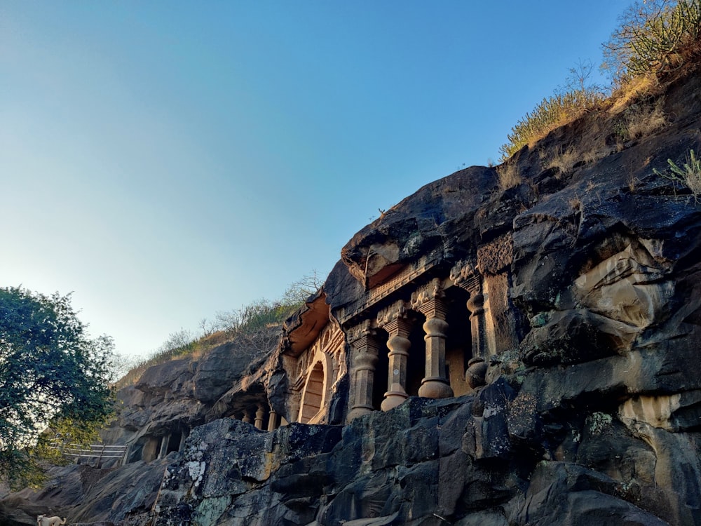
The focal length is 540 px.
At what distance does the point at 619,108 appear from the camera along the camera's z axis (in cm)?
807

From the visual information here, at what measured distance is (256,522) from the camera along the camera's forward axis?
7.04 meters

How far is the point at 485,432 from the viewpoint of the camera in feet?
17.2

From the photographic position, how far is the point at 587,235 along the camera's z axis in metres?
5.38

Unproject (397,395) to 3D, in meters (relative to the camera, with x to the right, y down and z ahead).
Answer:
(0.82, 2.31, 9.42)

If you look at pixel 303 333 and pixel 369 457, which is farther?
pixel 303 333

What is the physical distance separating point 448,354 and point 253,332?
45.7 ft

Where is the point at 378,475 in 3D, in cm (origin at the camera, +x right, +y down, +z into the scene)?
(34, 255, 648)

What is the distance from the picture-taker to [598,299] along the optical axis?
5.13 m

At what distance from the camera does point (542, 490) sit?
4.64 metres

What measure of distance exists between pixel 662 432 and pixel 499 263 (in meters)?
4.05

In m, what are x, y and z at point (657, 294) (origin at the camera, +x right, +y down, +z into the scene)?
(2.67, 0.28, 4.69)

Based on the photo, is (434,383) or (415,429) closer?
(415,429)

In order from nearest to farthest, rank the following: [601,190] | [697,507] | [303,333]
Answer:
[697,507], [601,190], [303,333]

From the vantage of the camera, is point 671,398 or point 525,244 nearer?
point 671,398

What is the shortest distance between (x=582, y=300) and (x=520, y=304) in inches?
26.3

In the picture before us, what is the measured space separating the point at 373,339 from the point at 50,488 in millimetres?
16336

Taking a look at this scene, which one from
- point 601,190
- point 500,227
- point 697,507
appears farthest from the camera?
point 500,227

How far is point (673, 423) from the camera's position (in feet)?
13.7

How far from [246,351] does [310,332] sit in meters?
7.24

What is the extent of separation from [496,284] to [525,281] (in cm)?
221

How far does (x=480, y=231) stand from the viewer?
841 centimetres

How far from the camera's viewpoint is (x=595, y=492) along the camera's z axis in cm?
429
